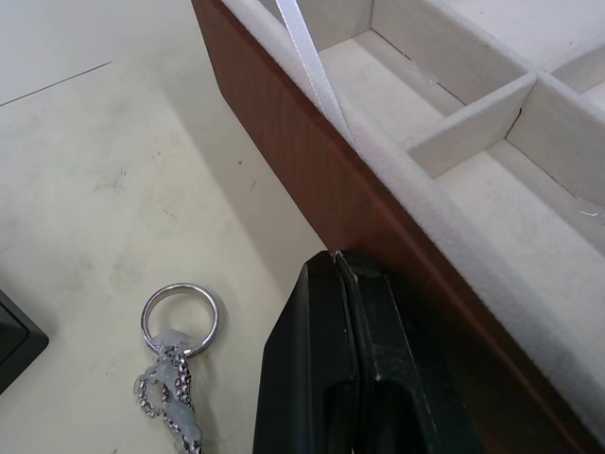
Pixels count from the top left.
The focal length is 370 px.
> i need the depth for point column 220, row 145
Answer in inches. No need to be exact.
6 in.
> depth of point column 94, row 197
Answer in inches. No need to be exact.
I'd say 5 in.
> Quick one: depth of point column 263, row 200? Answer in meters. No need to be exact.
That's 0.13 m.
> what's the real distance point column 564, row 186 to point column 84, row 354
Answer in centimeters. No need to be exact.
They're about 16 cm apart.
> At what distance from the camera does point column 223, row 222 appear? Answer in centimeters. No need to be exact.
Roughly 13 cm.
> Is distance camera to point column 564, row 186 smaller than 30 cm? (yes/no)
yes
